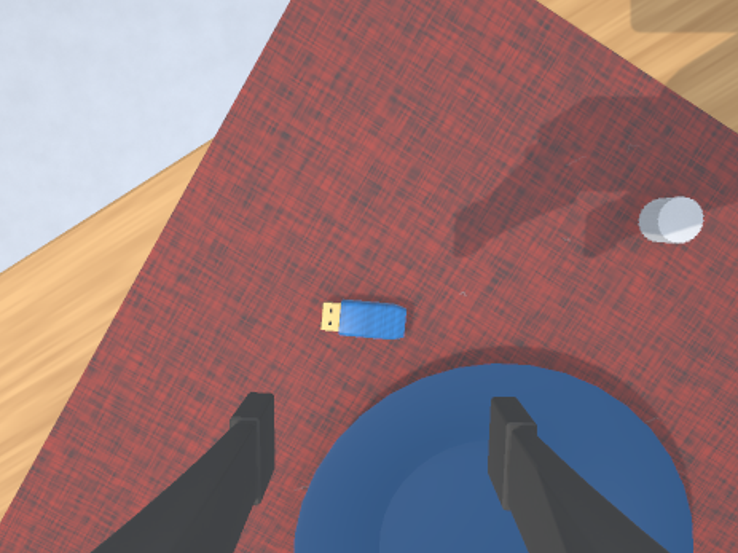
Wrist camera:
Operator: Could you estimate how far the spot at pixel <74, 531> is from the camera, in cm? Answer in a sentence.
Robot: Relative to the camera, the spot at pixel <74, 531> sits at a depth of 24.7 cm.
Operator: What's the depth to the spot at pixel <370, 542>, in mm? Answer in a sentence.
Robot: From where the picture was taken, the spot at pixel <370, 542> is about 244 mm away.
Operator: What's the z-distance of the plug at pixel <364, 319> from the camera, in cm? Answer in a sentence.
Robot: The camera sees the plug at pixel <364, 319> at a depth of 22.8 cm.
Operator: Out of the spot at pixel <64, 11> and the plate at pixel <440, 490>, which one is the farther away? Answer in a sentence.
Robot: From the camera's viewpoint, the farther of the spot at pixel <64, 11> and the plate at pixel <440, 490> is the spot at pixel <64, 11>.
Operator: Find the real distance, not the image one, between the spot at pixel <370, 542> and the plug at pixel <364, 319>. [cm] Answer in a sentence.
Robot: The direct distance between the spot at pixel <370, 542> and the plug at pixel <364, 319> works out to 12.1 cm.
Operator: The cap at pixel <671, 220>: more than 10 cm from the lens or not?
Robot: Yes
